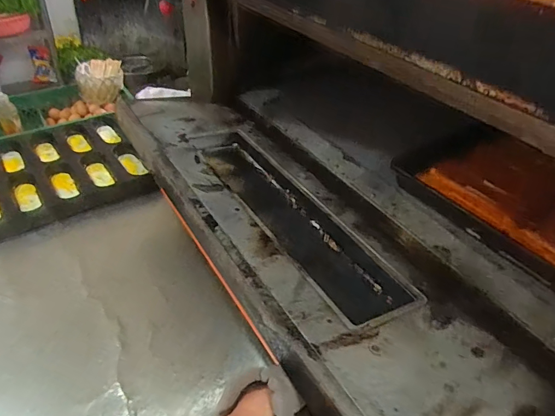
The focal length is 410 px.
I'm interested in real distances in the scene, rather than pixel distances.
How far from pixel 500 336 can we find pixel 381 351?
0.575 ft

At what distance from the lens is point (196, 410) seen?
2.183 ft

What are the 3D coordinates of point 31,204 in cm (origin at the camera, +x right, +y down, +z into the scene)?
(-61.6, -0.9, 97.3)

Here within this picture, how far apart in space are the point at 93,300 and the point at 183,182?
330mm

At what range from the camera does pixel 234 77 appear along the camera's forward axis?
1042mm

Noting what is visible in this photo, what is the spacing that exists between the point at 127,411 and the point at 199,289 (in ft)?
0.86

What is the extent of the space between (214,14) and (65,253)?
2.144ft

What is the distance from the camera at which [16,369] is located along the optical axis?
0.69 metres

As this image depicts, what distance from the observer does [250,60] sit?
3.408ft

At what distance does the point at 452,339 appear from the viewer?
532 mm

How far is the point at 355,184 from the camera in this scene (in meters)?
0.80

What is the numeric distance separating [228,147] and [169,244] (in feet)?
0.84

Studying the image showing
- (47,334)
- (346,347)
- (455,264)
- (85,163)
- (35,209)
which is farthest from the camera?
(85,163)

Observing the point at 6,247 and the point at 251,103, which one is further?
the point at 251,103

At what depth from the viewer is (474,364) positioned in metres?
0.50

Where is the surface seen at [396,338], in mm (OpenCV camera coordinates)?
(141, 158, 516)

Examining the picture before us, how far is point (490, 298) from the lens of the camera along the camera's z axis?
608mm

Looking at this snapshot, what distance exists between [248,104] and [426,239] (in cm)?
57.6

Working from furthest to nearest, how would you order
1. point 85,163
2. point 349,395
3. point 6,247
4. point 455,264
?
point 85,163
point 6,247
point 455,264
point 349,395

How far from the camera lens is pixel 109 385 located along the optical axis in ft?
2.16

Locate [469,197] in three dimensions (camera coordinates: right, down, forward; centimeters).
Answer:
(32.5, -1.9, 75.0)

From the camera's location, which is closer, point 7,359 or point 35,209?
point 7,359
